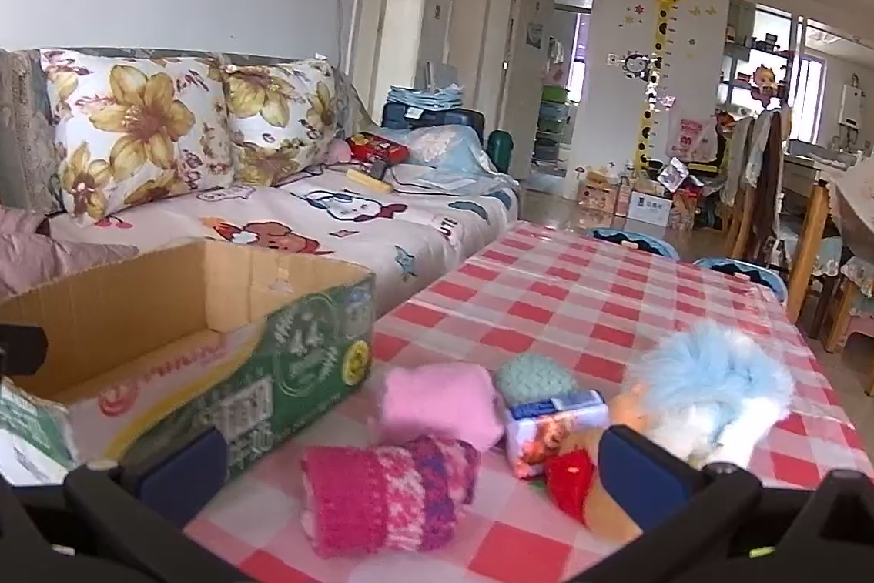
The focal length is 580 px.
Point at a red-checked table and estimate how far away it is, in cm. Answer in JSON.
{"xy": [572, 294], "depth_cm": 79.0}
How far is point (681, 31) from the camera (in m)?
3.648
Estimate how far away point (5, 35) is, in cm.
93.6
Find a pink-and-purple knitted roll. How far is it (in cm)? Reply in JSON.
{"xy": [386, 497], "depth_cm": 28.5}
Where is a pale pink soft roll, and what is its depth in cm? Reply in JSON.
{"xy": [436, 403], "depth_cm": 38.2}
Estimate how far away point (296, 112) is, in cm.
154.1
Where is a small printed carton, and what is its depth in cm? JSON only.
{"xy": [552, 430], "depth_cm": 37.5}
